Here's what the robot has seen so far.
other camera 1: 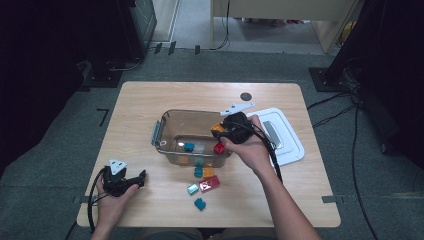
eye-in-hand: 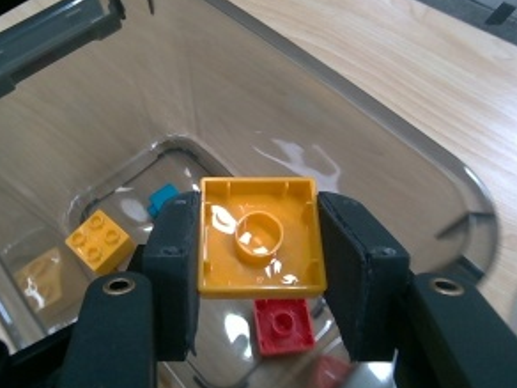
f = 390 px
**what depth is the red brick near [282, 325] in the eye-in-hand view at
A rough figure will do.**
0.23 metres

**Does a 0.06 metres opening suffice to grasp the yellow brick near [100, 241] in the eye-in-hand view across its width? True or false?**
true

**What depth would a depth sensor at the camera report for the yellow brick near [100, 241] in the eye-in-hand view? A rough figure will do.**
0.25 metres

